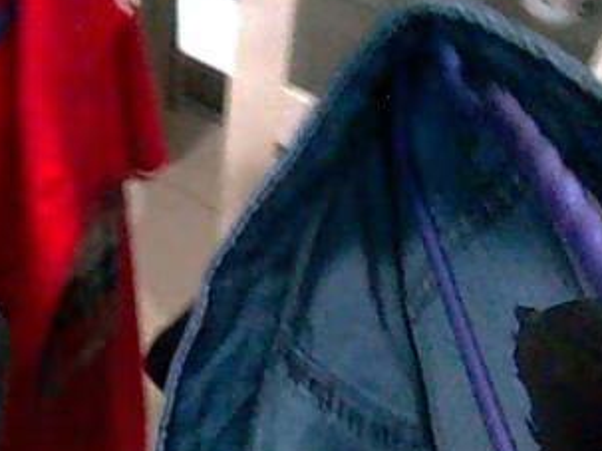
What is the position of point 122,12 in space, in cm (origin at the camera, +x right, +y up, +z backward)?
(-8.1, 9.6, -35.8)

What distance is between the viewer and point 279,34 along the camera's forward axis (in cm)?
73.0

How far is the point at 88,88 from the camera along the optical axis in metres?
0.342

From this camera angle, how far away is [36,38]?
1.007ft

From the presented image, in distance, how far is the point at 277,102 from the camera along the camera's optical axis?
2.521 feet

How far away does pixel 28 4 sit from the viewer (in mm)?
301

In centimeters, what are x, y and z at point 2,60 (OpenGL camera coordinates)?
(-11.9, 6.6, -31.1)

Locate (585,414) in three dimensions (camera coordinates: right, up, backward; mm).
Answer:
(31, -21, -91)

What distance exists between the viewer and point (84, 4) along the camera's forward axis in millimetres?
322

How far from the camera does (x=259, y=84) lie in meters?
0.770

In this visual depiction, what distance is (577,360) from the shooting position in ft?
0.307

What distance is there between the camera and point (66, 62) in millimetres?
319
